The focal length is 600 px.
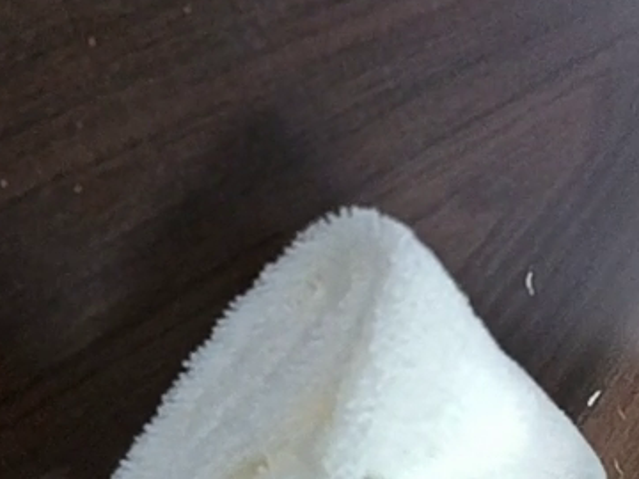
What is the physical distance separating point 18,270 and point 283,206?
0.147ft

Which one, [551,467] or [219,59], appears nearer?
[219,59]

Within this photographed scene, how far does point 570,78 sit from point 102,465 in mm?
152

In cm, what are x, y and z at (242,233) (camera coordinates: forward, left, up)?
(9.7, 1.3, 0.1)

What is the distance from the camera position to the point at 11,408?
75mm

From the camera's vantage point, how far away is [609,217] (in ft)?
0.592

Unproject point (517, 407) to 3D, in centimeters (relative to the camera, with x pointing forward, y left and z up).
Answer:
(10.9, -3.8, -3.3)

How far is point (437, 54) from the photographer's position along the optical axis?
4.76 inches

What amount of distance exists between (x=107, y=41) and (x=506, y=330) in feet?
0.382

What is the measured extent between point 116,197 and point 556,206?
12.1 centimetres

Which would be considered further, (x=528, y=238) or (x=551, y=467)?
(x=528, y=238)

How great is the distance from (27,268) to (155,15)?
0.135ft

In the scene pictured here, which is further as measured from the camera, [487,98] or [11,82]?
[487,98]

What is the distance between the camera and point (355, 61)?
107 millimetres

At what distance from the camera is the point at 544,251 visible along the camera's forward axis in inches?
6.10

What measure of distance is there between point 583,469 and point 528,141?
0.087 meters

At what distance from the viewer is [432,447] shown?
0.094 meters

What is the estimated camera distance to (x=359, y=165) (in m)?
0.110

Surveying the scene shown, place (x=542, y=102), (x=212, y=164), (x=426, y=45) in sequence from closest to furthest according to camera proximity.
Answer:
(x=212, y=164)
(x=426, y=45)
(x=542, y=102)

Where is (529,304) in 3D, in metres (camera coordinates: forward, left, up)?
(0.153, -0.056, -0.018)

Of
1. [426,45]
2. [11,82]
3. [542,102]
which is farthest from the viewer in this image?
[542,102]

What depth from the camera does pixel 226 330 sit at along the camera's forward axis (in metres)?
0.094

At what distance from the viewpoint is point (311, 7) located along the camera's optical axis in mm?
100
